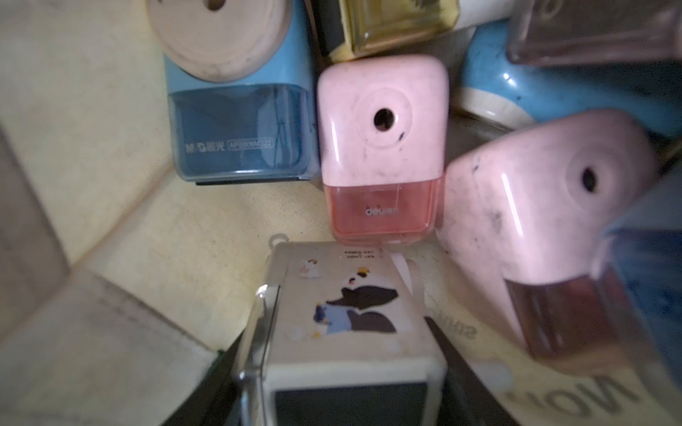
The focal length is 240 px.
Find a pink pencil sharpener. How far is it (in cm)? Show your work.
Location: (382, 98)
Edges: (321, 151), (444, 149)
Span in pixels = √((444 - 321)² + (151 - 149)²) = 123 px
Real span ≈ 4.9 cm
Distance = focal length × real span / span in pixels = 240 × 4.9 / 123 = 9.6 cm
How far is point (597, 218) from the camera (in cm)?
7.4
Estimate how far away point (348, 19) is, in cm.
8.0
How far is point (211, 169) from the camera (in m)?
0.089
